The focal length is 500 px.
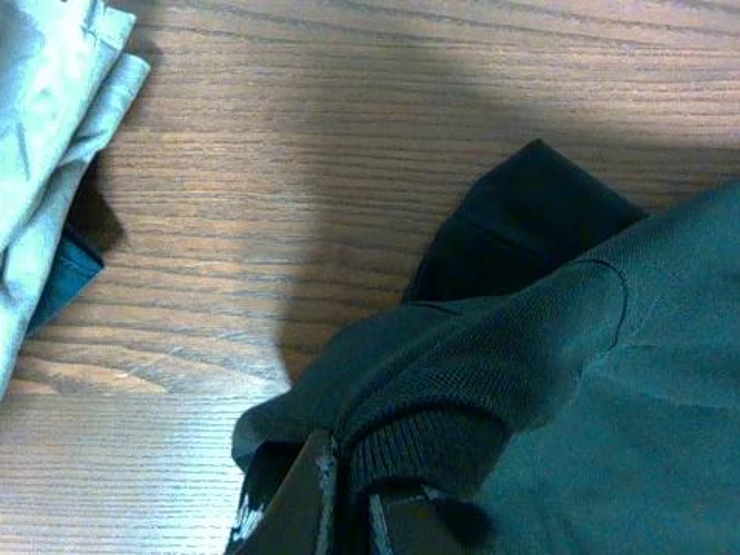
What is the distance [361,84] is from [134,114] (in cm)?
12.5

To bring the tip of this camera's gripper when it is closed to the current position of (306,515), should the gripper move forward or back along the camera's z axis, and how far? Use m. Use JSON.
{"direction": "back", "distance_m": 0.033}

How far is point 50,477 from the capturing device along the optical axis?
26.2 cm

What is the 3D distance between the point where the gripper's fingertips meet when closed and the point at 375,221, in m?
0.19

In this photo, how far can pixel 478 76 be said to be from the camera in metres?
0.28

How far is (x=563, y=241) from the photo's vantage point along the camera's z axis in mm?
277

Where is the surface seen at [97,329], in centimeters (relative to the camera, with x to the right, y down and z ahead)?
(-14.8, 2.8, 26.5)

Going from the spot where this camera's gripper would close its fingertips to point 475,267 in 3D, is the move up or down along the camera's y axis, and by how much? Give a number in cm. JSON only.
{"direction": "up", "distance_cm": 3.9}

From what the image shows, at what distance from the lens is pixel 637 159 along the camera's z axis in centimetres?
28.4

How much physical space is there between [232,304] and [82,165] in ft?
0.33

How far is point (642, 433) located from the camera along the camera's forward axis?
274 millimetres

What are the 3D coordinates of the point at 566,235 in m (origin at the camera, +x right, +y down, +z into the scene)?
(0.107, -0.023, 0.277)

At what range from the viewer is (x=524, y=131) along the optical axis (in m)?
0.28

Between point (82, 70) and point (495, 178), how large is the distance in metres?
0.21

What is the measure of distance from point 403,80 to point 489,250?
0.344 ft

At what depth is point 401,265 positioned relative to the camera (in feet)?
0.90

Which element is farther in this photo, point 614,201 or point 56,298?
point 614,201

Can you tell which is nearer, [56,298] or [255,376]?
[56,298]

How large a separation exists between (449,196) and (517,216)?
0.126 feet

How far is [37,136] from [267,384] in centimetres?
16.0

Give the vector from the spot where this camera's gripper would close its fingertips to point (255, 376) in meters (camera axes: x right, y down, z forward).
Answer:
(-0.058, 0.020, 0.175)

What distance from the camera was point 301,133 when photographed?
273 millimetres

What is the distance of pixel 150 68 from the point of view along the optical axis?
0.882ft

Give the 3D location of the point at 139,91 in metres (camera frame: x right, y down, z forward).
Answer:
(-0.126, -0.102, 0.268)
